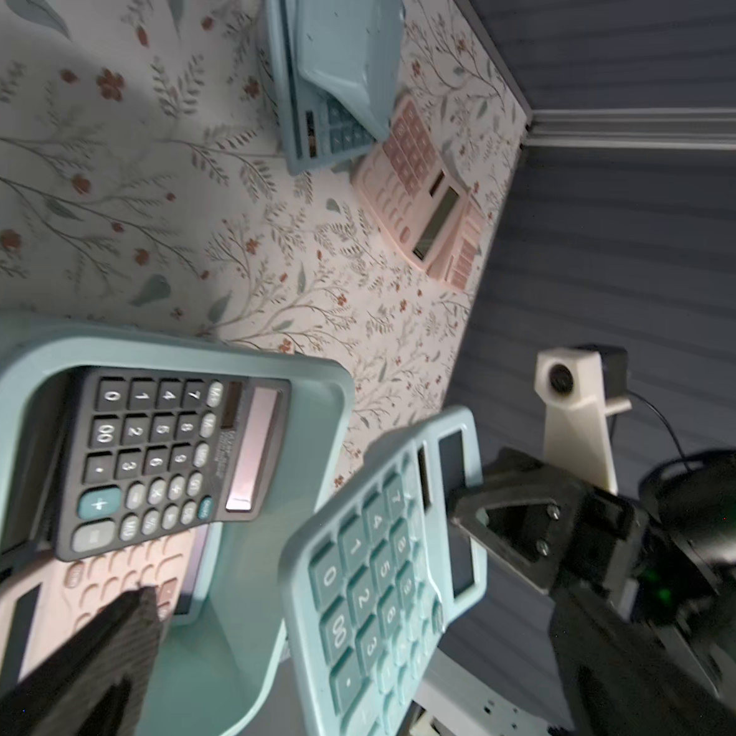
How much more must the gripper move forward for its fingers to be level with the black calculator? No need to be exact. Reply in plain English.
Roughly 16 cm ahead of the tips.

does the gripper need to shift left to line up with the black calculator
yes

